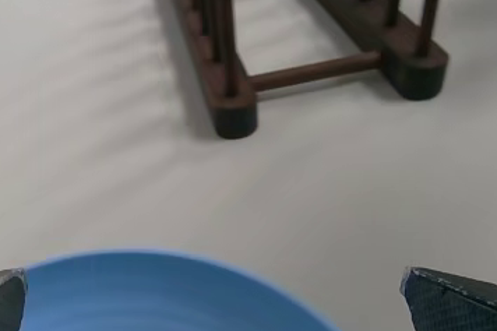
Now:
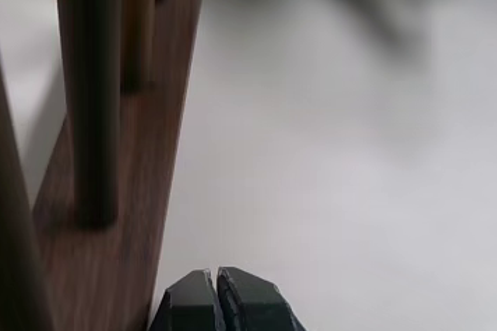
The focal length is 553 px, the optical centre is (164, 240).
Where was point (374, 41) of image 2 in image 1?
[465, 14]
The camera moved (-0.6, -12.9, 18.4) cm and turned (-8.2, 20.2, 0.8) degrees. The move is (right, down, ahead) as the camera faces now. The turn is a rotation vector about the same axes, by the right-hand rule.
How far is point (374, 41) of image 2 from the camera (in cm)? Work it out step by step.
In image 1: (465, 14)
Lens distortion: small
Corrected for the turn = (465, 14) rotated by (8.2, -20.2, -0.8) degrees = (253, -54)
Parallax in x = 253 − 374 = -121 px
Pixels from centre = 253 − 164 = 89 px
Depth = (focal length × move right − pixels from centre × move ahead) ÷ parallax = (553 × (-0.6) − 89 × 18.4) ÷ (-121) = (-331.8 − 1637.6) ÷ (-121) = -1969.4 ÷ (-121) = 16.3 cm
